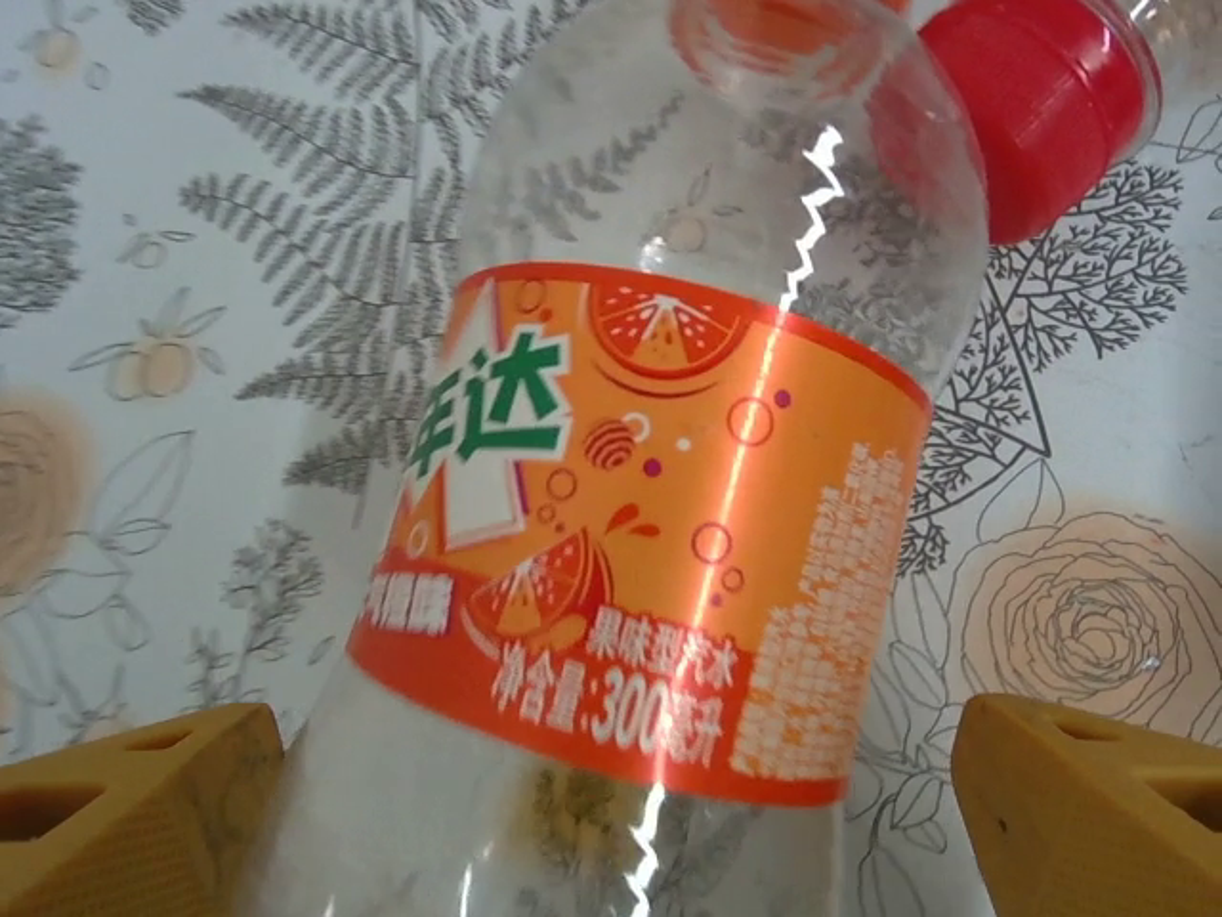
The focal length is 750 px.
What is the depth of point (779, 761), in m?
0.062
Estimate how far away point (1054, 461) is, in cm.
11.4
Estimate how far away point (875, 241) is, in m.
0.070
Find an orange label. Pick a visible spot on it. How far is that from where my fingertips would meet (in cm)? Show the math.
Where the fingertips would meet: at (618, 739), depth ≈ 9.3 cm
Orange label: at (638, 562), depth ≈ 6.2 cm
Ahead = object depth − fingertip depth = 6.2 − 9.3 = -3.1 cm
Right of the fingertips ≈ 0.1 cm
Down from the fingertips ≈ -2.6 cm
Straight-line distance = √(ahead² + right² + down²) = √((-3.1)² + 0.1² + (-2.6)²) = 4.0 cm
